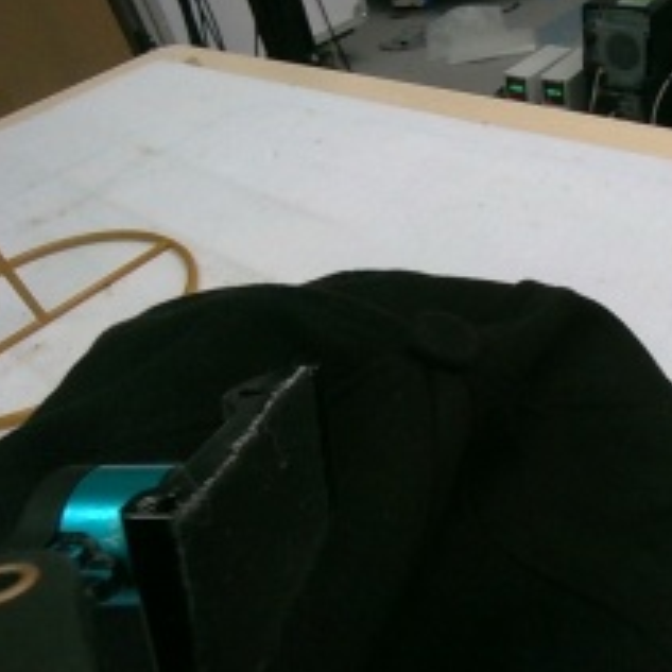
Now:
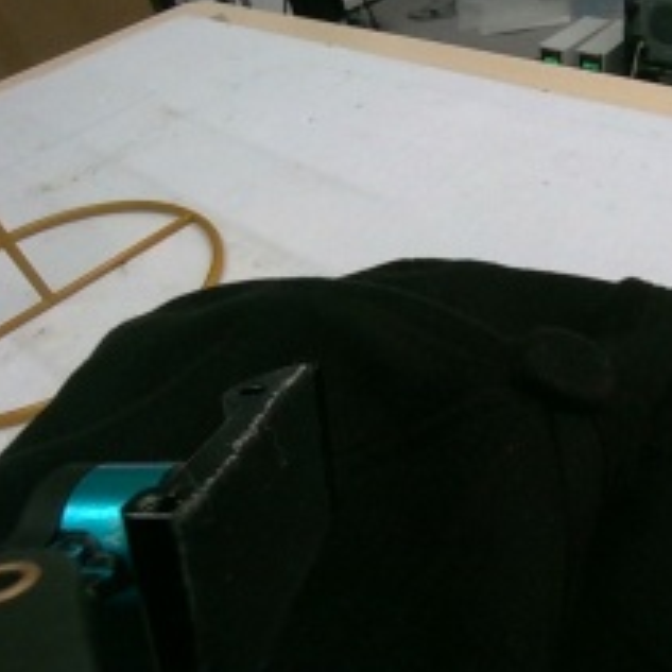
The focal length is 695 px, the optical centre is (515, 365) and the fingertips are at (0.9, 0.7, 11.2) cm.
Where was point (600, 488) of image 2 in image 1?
[468, 426]
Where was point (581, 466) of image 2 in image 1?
[452, 409]
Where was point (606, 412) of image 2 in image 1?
[474, 371]
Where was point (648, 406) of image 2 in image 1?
[518, 372]
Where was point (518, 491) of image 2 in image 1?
[406, 428]
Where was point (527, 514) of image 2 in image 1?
[411, 443]
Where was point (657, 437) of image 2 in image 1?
[531, 398]
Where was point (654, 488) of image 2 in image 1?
[527, 436]
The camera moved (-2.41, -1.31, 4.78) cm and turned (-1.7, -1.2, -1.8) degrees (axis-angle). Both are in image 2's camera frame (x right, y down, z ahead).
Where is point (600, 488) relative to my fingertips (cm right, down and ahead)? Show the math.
Same point in image 1: (468, 426)
Lens distortion: small
With the camera's turn undone = (468, 426) rotated by (1.7, 1.2, 1.8) degrees = (481, 404)
Disparity in x = 481 − 600 = -119 px
Pixels from centre = 481 − 515 = -34 px
Depth = (focal length × move right − pixels from centre × move ahead) / disparity = (695 × (-2.41) − (-34) × 4.78) / (-119) = (-1674.95 − (-162.52)) / (-119) = -1512.43 / (-119) = 12.7 cm
Right of the camera = (x − centre x) × depth / focal length = (600 − 515) × 12.7 / 695 = 1.6 cm
Down from the camera = (y − centre y) × depth / focal length = (488 − 365) × 12.7 / 695 = 2.2 cm
Offset = (right, down, depth) − fingertips = (1.6, 2.2, 12.7) − (0.9, 0.7, 11.2) = (0.7, 1.5, 1.5) cm
Between the fingers? no
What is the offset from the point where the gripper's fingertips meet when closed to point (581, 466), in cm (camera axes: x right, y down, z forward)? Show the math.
Same point in image 1: (452, 409)
Lens distortion: small
With the camera's turn undone = (452, 409) rotated by (1.7, 1.2, 1.8) degrees = (466, 387)
Disparity in x = 466 − 581 = -115 px
Pixels from centre = 466 − 515 = -49 px
Depth = (focal length × move right − pixels from centre × move ahead) / disparity = (695 × (-2.41) − (-49) × 4.78) / (-115) = (-1674.95 − (-234.22)) / (-115) = -1440.73 / (-115) = 12.5 cm
Right of the camera = (x − centre x) × depth / focal length = (581 − 515) × 12.5 / 695 = 1.2 cm
Down from the camera = (y − centre y) × depth / focal length = (466 − 365) × 12.5 / 695 = 1.8 cm
Offset = (right, down, depth) − fingertips = (1.2, 1.8, 12.5) − (0.9, 0.7, 11.2) = (0.3, 1.1, 1.3) cm
Between the fingers? maybe
